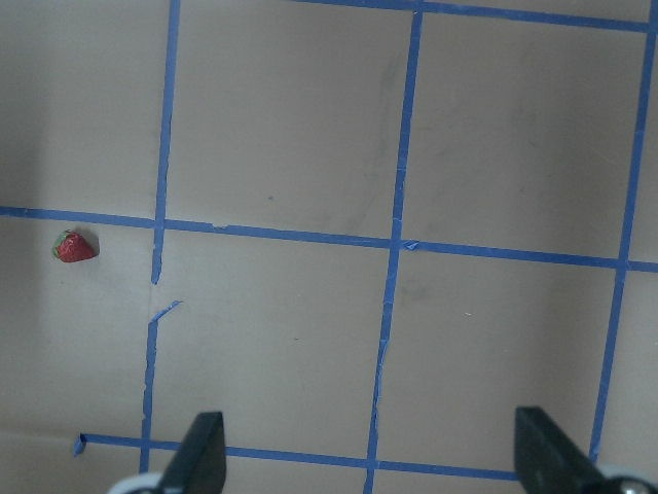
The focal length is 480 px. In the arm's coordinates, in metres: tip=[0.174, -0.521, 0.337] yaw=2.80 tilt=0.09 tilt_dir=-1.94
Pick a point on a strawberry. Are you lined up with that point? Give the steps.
Strawberry: at (72, 247)
Spot straight below the gripper: (345, 298)
Offset right in the image ≈ -0.267 m
Offset up in the image ≈ 0.059 m
Image right, in the arm's axes = (cos(yaw), sin(yaw)) = (cos(2.80), sin(2.80)) = (-0.942, 0.335)
Image up, in the arm's axes = (-sin(yaw), cos(yaw)) = (-0.335, -0.942)
Move = offset right * image right + offset up * image up = -0.267 * (-0.942, 0.335) + 0.059 * (-0.335, -0.942) = (0.232, -0.145) m
New position = tip + move = (0.174, -0.521) + (0.232, -0.145) = (0.406, -0.666) m
Distance to move = sqrt(0.232^2 + (-0.145)^2) = 0.274 m
Lined up (within 0.02 m)? 0.274 >= 0.02, so no
